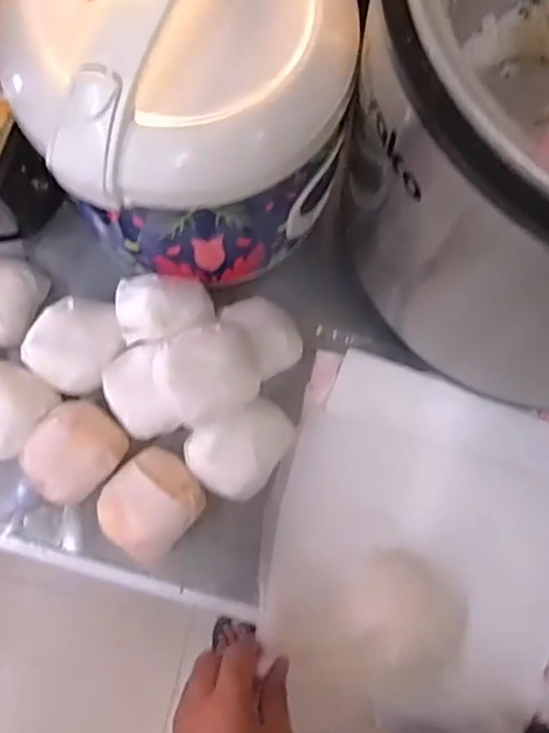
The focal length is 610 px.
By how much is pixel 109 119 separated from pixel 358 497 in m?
0.362

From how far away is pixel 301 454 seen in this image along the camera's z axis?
0.547m

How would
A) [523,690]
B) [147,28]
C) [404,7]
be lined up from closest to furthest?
1. [404,7]
2. [147,28]
3. [523,690]

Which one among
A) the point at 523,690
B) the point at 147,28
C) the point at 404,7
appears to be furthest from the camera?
the point at 523,690

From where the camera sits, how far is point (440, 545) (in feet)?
1.767

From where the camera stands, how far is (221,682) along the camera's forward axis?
0.428m

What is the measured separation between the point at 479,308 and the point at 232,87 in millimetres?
287

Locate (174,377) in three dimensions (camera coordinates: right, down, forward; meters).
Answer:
(-0.079, 0.009, 0.487)

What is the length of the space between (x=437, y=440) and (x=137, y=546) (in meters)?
0.277

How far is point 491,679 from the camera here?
1.667ft

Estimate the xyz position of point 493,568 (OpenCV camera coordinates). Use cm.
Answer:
(19.1, 17.7, 53.9)

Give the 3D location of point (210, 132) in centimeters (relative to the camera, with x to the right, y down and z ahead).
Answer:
(-4.1, -15.2, 39.6)

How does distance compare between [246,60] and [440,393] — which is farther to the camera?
[440,393]

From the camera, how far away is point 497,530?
0.548 m

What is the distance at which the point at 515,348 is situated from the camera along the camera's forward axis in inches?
21.68

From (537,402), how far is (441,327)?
11.2cm

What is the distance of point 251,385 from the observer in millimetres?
518

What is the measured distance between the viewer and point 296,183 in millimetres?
447

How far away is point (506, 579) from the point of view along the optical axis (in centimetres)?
53.8

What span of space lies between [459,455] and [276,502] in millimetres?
170

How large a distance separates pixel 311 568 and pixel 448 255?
293 mm

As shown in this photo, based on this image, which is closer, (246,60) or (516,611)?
(246,60)

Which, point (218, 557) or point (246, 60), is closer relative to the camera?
point (246, 60)
